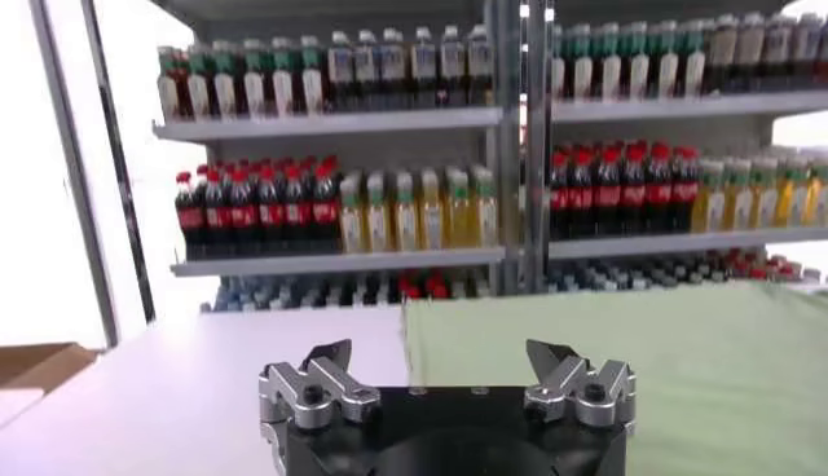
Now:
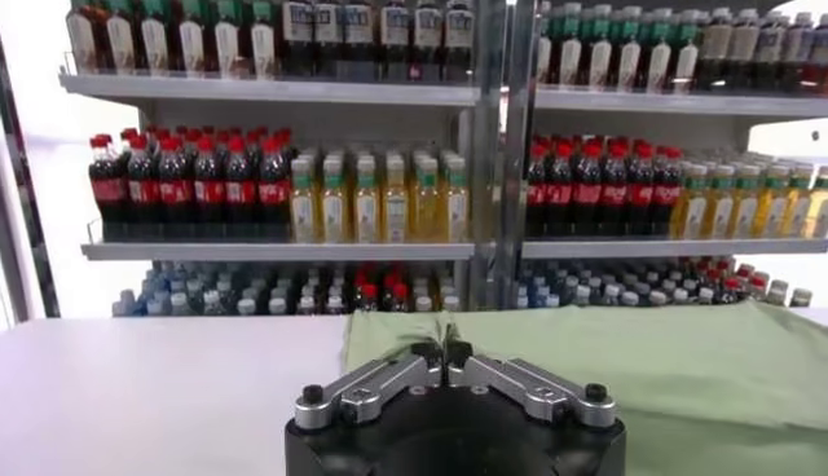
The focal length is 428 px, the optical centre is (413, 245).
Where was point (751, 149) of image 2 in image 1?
[775, 142]
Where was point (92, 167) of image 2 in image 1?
[177, 199]
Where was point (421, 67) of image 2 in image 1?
[448, 95]
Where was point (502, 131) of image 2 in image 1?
[525, 144]
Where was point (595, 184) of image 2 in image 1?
[615, 186]
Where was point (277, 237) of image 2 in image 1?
[330, 250]
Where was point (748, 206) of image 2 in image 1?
[768, 198]
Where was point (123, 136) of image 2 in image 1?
[199, 171]
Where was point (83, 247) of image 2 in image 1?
[171, 267]
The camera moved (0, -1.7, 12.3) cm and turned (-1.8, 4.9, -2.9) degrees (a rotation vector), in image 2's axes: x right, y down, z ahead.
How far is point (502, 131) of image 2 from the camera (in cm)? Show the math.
In image 1: (525, 144)
Lens distortion: small
Corrected for the turn = (525, 144) rotated by (1.8, -4.9, 2.9) degrees = (493, 137)
Disparity in x = 493 - 502 = -9 px, too small to triangulate
Depth ≈ 87.9 cm
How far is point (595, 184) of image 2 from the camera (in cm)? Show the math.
In image 1: (615, 186)
Lens distortion: small
Corrected for the turn = (615, 186) rotated by (1.8, -4.9, 2.9) degrees = (576, 184)
Disparity in x = 576 - 595 = -19 px
Pixels from centre = 576 - 413 = 163 px
Depth = (focal length × move right - pixels from centre × move ahead) / disparity = (428 × 0 - 163 × 12.3) / (-19) = (0 - 2004.9) / (-19) = -2004.9 / (-19) = 105.5 cm
